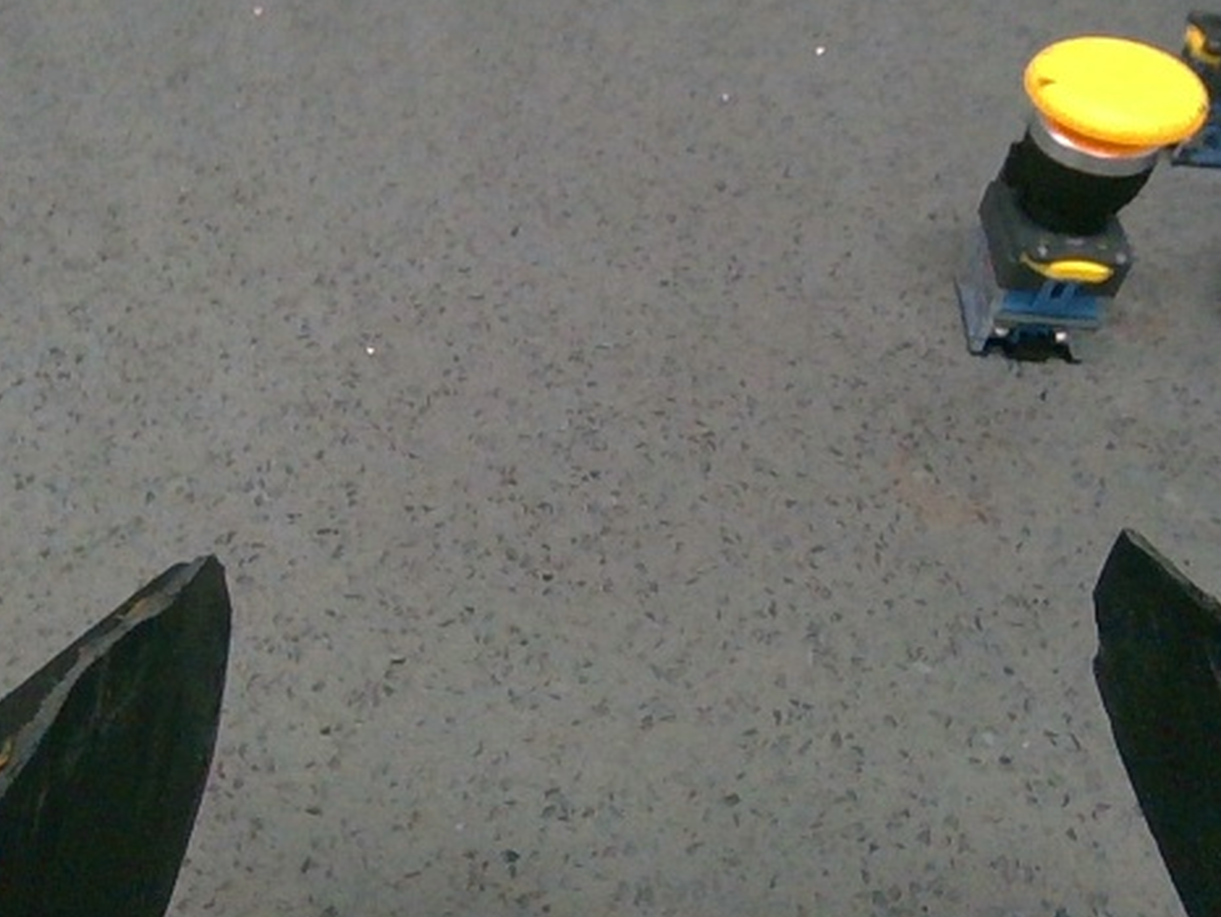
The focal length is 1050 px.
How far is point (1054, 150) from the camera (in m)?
0.23
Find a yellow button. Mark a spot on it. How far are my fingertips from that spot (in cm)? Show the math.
Where the fingertips would meet: pixel (641, 581), depth: about 10.2 cm
Yellow button: pixel (1117, 95), depth: about 22.7 cm
Forward = object depth - fingertip depth = 22.7 - 10.2 = 12.5 cm
Right of the fingertips: about 11.5 cm
Down from the fingertips: about -7.9 cm
Distance = sqrt(forward^2 + right^2 + down^2) = sqrt(12.5^2 + 11.5^2 + (-7.9)^2) = 18.7 cm
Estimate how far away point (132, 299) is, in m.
0.29
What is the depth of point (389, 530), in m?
0.23
